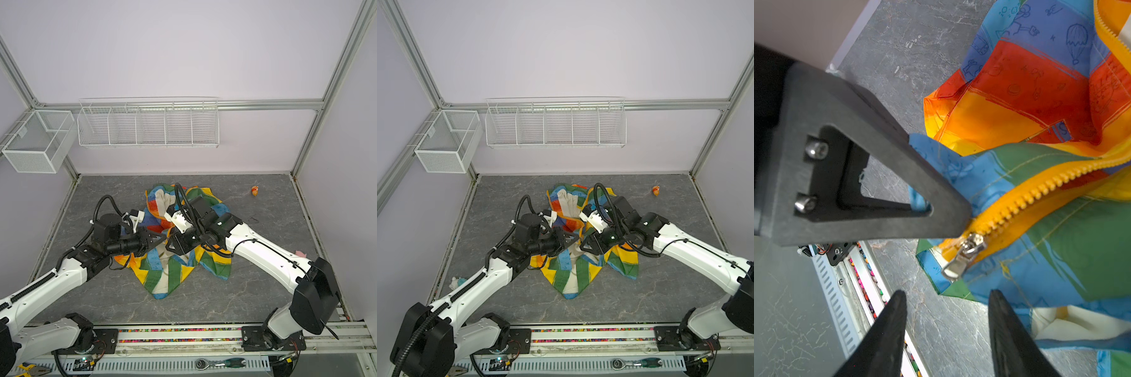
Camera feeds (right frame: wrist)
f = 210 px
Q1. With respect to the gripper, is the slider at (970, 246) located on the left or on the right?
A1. right

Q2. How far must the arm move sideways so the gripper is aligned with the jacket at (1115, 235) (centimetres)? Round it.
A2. 7 cm to the right

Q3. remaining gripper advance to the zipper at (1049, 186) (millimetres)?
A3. 12 mm

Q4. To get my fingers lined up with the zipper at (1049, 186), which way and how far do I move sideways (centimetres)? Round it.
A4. 4 cm to the right

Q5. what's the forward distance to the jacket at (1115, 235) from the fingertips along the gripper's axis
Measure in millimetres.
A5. 9 mm

